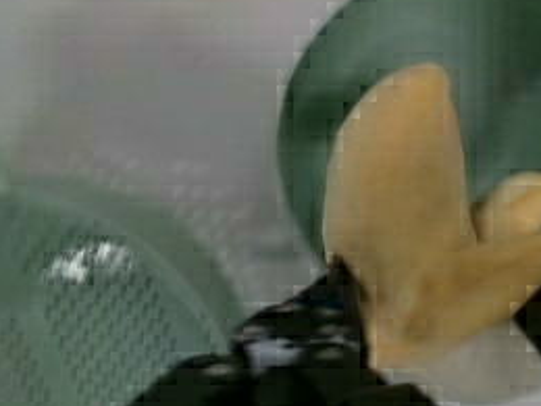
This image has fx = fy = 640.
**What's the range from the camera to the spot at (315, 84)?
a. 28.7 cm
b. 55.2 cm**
a

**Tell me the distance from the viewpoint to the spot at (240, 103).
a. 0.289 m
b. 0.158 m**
a

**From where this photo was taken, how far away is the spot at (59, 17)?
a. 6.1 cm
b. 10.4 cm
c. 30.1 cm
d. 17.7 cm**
c

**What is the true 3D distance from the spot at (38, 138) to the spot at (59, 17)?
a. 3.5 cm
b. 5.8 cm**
b

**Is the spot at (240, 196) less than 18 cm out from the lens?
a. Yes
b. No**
b

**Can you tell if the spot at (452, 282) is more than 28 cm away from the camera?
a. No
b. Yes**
a

